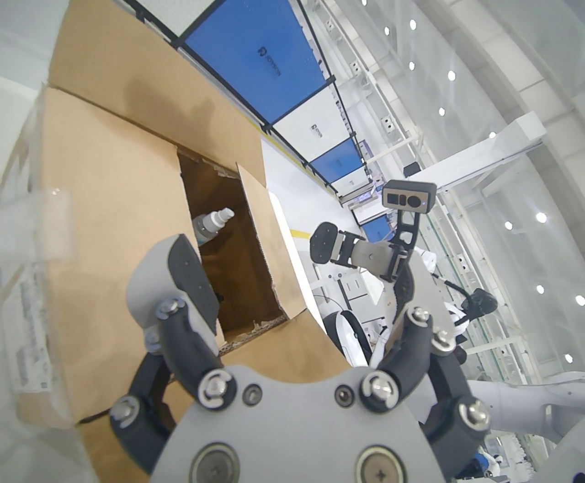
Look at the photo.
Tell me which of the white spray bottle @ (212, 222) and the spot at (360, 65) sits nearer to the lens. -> the white spray bottle @ (212, 222)
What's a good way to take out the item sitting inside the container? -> Reach in through the opening without catching the flaps, then grip the bottle gently around its body and lift it out.
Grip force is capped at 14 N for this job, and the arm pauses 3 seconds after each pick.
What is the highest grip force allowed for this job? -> The grip force is capped at 14 N.
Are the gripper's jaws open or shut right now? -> The gripper is open, with its two fingers spread wide apart.
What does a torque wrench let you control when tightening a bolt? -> How much turning force is applied
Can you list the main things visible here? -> Cardboard box, bottle, gripper, another robot arm, blue and white panels, ceiling lights
